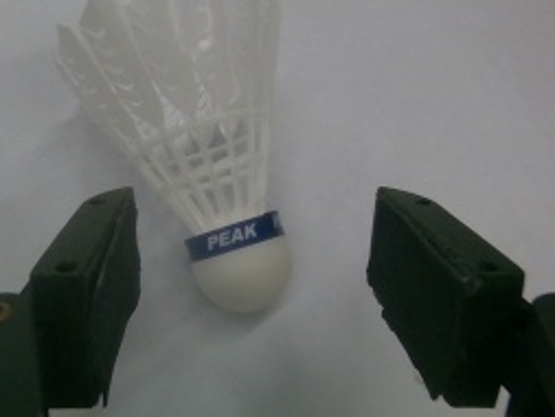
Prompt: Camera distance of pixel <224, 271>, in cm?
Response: Around 11.3 cm.

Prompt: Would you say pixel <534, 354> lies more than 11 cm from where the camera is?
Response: No.

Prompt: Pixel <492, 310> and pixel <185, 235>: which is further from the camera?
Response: Pixel <185, 235>.

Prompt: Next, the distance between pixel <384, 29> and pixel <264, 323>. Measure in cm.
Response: Around 13.2 cm.

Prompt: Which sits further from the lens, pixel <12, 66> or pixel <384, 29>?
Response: Pixel <384, 29>.

